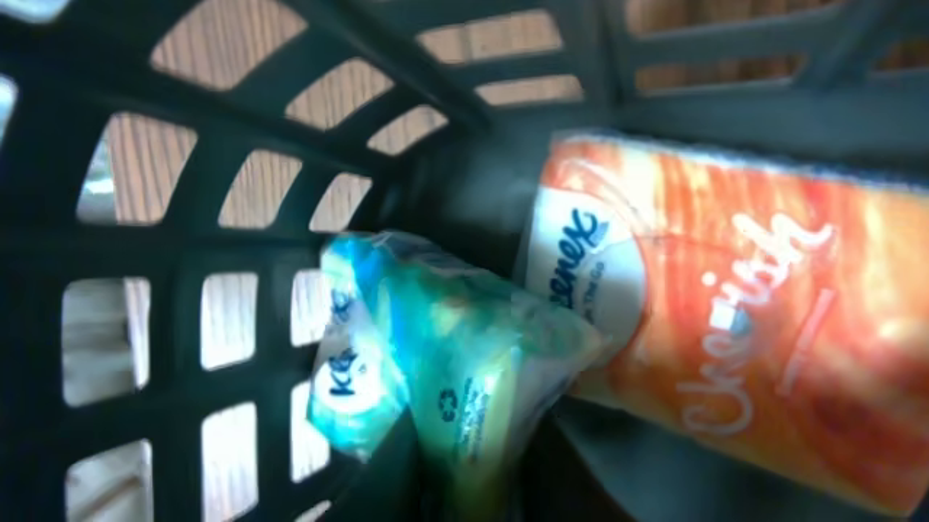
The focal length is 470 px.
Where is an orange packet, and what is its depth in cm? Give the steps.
Pixel: (736, 261)
Endpoints: (714, 447), (762, 162)
Span in pixels = sqrt((762 - 714)**2 + (447 - 162)**2) = 289 px
Real span ~ 5.0 cm
Distance = focal length * real span / span in pixels = 470 * 5.0 / 289 = 8.1 cm
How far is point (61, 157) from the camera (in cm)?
6.1
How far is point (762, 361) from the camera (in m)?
0.08
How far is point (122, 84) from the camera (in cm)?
6.1
